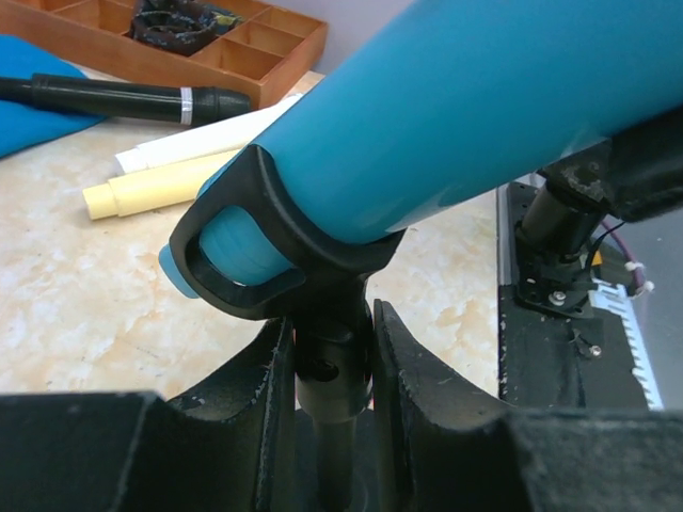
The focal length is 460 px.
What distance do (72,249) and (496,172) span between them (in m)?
0.352

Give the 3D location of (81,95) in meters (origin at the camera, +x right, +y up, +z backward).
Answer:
(-0.244, 0.151, -0.426)

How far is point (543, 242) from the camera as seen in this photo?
43.5cm

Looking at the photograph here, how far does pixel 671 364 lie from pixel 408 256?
24.0 centimetres

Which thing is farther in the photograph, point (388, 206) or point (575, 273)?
point (575, 273)

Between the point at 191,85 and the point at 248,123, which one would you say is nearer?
the point at 248,123

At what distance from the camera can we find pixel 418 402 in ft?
0.253

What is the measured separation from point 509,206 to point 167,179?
0.354m

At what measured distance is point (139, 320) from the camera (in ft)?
1.019

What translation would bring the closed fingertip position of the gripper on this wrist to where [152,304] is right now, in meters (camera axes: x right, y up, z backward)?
(-0.132, -0.015, -0.173)

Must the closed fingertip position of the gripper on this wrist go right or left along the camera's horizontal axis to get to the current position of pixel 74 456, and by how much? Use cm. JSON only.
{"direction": "left", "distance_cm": 1.7}

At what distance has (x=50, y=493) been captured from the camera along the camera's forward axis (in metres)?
0.029

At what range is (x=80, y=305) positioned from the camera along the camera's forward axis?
0.308 m

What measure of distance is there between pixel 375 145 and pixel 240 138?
0.399 meters

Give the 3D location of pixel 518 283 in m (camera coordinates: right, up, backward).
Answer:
(0.158, -0.024, -0.414)

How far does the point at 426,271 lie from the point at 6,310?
316 millimetres

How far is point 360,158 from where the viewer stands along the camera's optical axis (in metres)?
0.078

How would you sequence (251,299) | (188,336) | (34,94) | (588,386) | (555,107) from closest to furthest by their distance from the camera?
1. (555,107)
2. (251,299)
3. (188,336)
4. (588,386)
5. (34,94)

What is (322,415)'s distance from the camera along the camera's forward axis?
148 millimetres

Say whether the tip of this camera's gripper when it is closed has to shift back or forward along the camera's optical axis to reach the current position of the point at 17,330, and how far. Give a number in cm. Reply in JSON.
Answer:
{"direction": "forward", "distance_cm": 13.6}

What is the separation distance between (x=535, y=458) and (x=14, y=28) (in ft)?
2.234

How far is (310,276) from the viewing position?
94mm

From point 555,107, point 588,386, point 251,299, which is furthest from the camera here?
point 588,386

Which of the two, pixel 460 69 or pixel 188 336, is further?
pixel 188 336

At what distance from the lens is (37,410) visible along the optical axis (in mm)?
33

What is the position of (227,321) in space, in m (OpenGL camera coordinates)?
(-0.081, -0.046, -0.326)

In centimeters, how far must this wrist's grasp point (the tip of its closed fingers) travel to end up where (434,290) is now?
26.1
